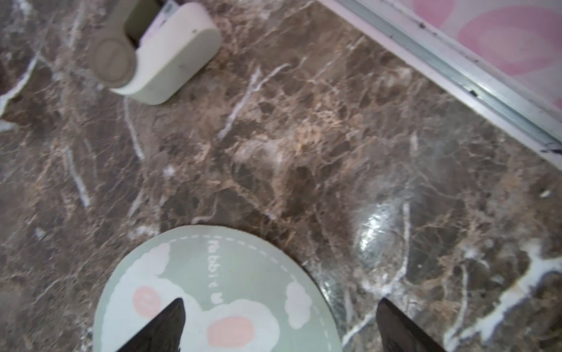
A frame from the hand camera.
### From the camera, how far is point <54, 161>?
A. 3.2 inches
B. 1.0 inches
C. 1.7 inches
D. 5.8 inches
D

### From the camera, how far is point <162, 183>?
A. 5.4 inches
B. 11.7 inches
A

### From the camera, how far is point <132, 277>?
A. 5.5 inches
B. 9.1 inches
A

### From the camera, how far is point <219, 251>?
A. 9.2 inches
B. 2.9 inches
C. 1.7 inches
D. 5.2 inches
D

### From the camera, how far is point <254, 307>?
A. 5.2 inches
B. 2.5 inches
A

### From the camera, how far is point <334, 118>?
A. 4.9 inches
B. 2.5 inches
A

